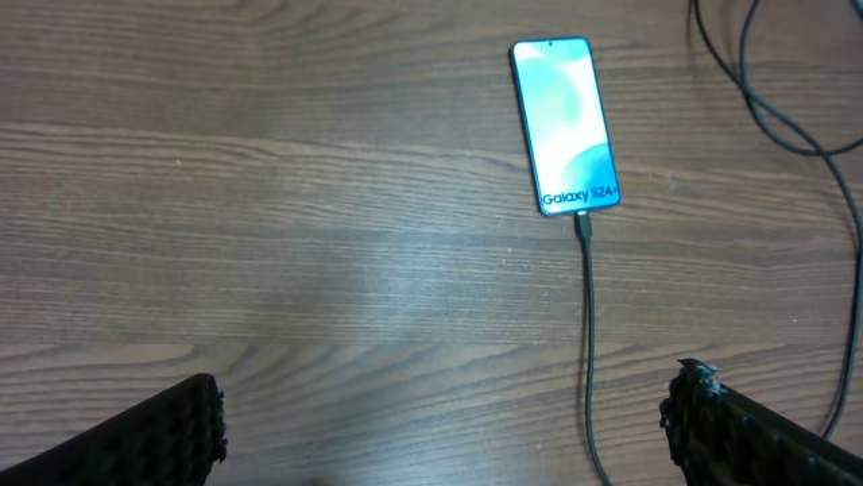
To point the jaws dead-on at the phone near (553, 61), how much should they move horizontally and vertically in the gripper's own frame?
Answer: It's 10.8 centimeters to the right and 4.7 centimeters up in the gripper's frame.
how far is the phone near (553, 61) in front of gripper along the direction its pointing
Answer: About 35.2 centimeters, forward only.
